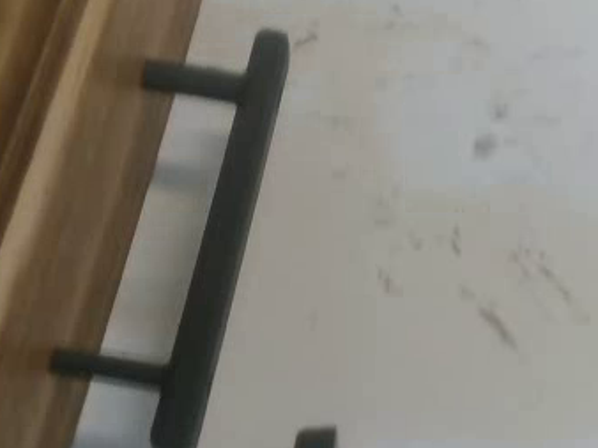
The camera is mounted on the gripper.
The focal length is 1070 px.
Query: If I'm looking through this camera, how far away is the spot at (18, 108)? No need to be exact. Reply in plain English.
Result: The camera sees the spot at (18, 108) at a depth of 35 cm.
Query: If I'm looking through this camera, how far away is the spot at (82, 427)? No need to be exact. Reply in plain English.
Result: The camera sees the spot at (82, 427) at a depth of 44 cm.
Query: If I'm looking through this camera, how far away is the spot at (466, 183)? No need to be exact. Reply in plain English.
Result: The camera sees the spot at (466, 183) at a depth of 49 cm.
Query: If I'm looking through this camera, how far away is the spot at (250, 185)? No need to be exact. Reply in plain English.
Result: The camera sees the spot at (250, 185) at a depth of 42 cm.
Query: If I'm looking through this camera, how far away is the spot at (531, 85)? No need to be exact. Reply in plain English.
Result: The camera sees the spot at (531, 85) at a depth of 51 cm.
